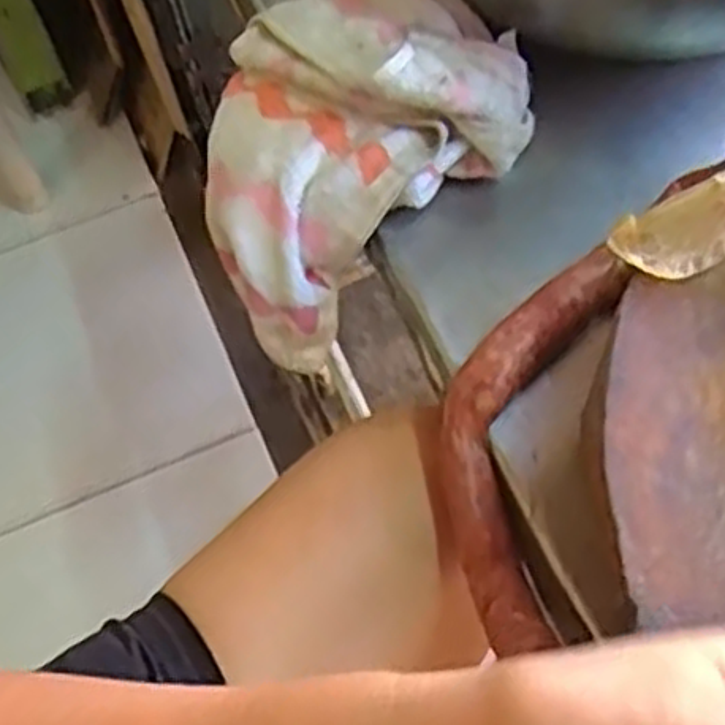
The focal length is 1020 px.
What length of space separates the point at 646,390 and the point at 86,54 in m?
1.129

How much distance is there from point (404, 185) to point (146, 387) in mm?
761

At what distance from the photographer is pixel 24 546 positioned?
1168 mm

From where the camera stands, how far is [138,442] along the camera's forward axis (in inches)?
47.03

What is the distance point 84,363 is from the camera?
49.30 inches

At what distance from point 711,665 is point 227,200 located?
37.7cm

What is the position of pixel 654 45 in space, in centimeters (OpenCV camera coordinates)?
(16.0, -17.4, 56.2)

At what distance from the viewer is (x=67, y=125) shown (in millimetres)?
1371

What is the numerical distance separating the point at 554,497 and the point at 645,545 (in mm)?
114

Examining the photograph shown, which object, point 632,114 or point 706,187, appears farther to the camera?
point 632,114

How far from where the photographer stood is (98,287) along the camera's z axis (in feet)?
4.224

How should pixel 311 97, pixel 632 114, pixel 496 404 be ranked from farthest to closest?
pixel 632 114, pixel 311 97, pixel 496 404

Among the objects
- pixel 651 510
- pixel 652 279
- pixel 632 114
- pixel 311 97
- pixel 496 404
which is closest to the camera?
pixel 651 510

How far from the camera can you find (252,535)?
505 mm

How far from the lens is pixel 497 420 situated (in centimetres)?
48.1

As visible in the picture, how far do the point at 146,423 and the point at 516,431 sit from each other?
793 millimetres

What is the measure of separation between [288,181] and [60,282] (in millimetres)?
866

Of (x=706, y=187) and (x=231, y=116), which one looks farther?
(x=231, y=116)

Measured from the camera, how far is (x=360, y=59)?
0.508 m

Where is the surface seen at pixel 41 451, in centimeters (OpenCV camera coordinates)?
(-38.8, 10.8, 122.5)

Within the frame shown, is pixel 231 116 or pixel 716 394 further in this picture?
pixel 231 116

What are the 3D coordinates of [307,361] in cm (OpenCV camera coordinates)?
(-3.0, 0.0, 56.4)

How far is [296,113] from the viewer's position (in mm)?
526
